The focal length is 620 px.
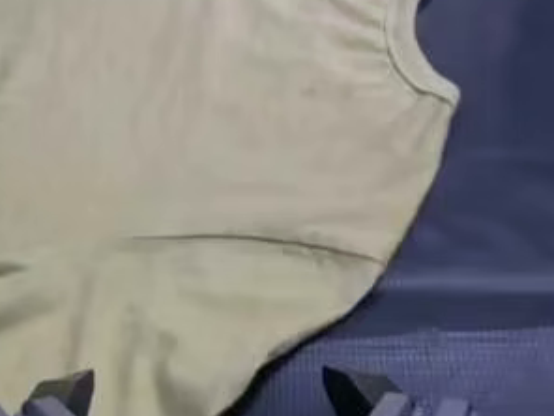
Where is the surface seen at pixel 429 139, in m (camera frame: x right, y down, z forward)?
(0.081, -0.037, 0.353)

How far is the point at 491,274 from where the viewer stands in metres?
0.296

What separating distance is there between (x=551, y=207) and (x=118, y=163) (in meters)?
0.227

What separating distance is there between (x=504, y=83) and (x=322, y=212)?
0.478 ft

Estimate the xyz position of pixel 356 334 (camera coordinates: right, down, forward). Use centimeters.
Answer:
(3.4, 5.6, 27.8)

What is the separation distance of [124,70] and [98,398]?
0.244 meters

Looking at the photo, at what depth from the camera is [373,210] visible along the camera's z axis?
12.59 inches

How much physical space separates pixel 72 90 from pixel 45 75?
0.033 meters

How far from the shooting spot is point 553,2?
1.433 ft

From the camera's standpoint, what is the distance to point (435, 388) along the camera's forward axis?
258mm

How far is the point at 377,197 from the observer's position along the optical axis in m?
0.325

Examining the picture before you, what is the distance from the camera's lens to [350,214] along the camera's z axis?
320 mm

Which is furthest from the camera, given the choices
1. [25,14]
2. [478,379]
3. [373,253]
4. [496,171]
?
[25,14]

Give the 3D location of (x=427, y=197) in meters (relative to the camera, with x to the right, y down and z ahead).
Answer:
(0.074, -0.005, 0.328)

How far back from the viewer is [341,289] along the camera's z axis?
0.290 metres

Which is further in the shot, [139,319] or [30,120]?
[30,120]

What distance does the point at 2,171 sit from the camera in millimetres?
357

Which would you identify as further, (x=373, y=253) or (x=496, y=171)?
(x=496, y=171)

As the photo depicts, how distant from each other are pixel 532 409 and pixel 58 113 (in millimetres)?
313

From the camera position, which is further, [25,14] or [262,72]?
[25,14]

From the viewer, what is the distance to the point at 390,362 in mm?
268

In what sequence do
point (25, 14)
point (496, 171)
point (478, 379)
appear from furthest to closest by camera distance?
point (25, 14), point (496, 171), point (478, 379)

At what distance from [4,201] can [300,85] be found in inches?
7.65
